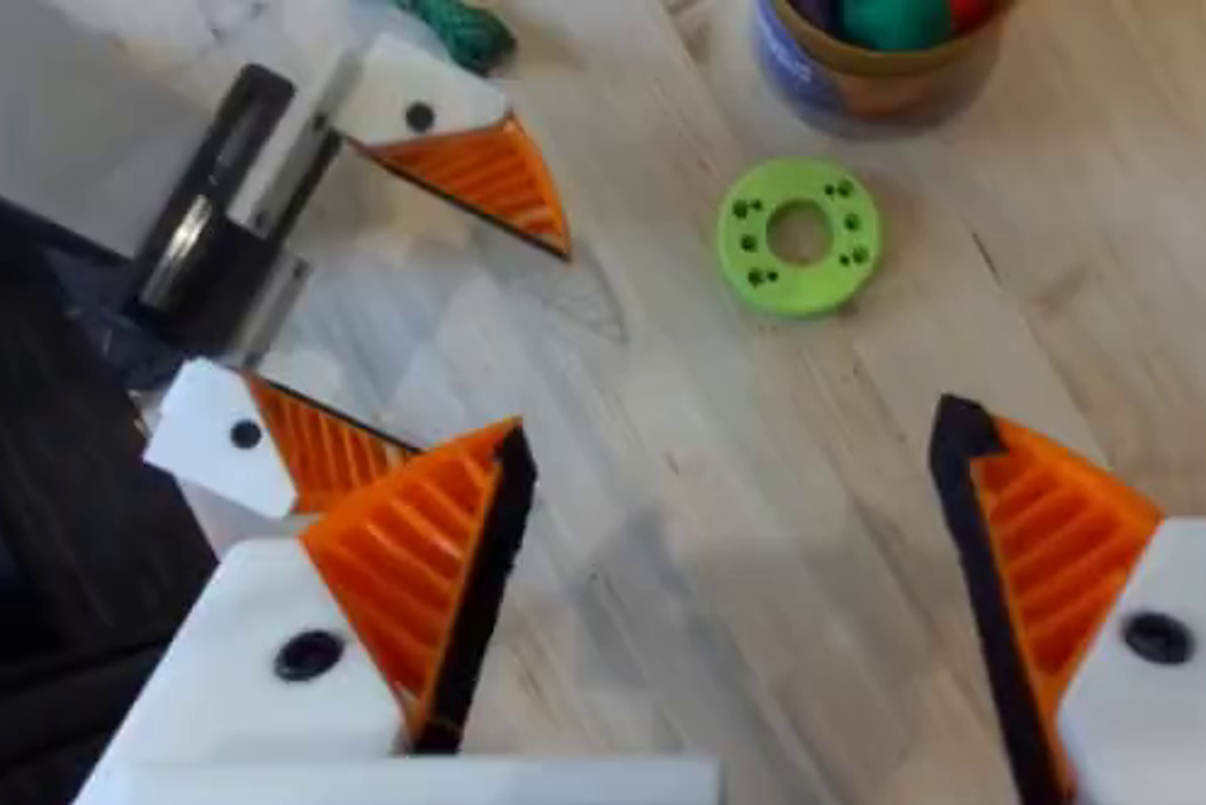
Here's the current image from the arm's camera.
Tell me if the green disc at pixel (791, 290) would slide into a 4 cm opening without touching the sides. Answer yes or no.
No.
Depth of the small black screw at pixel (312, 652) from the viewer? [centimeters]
About 14.2 cm.
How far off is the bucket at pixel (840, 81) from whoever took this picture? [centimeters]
The bucket at pixel (840, 81) sits about 42.5 cm away.
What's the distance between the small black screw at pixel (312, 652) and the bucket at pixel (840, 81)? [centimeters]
It comes to 36.9 cm.
